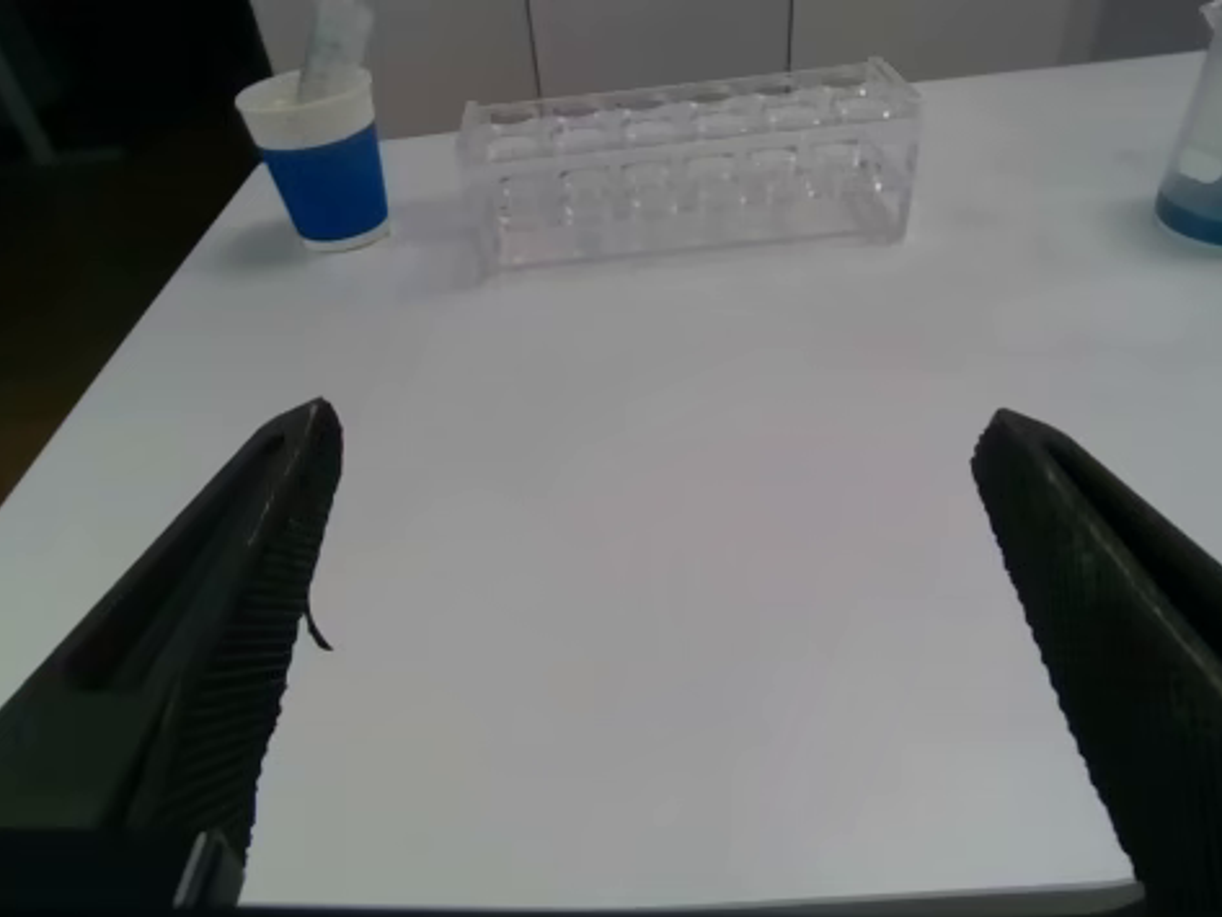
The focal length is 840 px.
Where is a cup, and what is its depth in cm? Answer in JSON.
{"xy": [316, 138], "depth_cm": 46.7}
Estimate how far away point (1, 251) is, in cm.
254.4
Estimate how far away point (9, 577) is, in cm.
33.2
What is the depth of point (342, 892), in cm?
22.5
